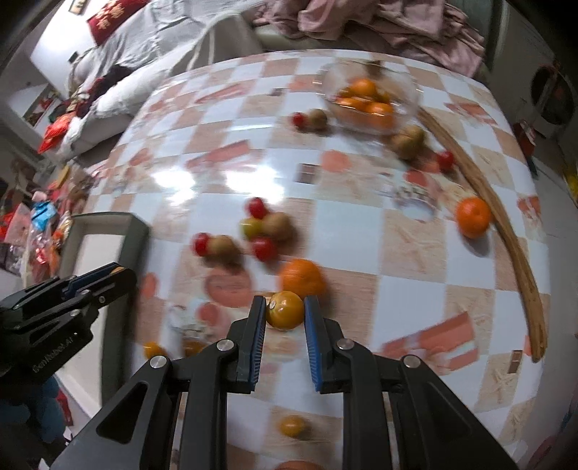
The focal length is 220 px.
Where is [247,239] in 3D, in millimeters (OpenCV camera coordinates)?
(-33, -7, 198)

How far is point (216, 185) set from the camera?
0.795 feet

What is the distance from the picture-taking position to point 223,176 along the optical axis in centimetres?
24.4

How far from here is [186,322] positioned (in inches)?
7.76

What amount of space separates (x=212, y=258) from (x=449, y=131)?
0.335 m

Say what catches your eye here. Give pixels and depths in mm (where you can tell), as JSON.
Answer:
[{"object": "large orange", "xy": [302, 277], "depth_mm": 158}, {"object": "long wooden stick", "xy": [506, 231]}]

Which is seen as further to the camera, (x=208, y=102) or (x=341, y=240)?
(x=208, y=102)

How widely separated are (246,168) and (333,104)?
120 mm

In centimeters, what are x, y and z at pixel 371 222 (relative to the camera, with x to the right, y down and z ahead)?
(8.0, -2.3, 19.1)

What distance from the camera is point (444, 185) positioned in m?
0.185

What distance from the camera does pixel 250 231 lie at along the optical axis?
0.636 feet

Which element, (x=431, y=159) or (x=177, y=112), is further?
(x=177, y=112)

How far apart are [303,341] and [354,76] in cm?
33.4

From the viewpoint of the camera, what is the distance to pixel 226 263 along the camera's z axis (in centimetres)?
20.8

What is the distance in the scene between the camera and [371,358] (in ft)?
0.206

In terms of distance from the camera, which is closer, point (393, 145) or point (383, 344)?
point (383, 344)

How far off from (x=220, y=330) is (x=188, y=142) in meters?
0.266

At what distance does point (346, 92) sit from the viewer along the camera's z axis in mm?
225
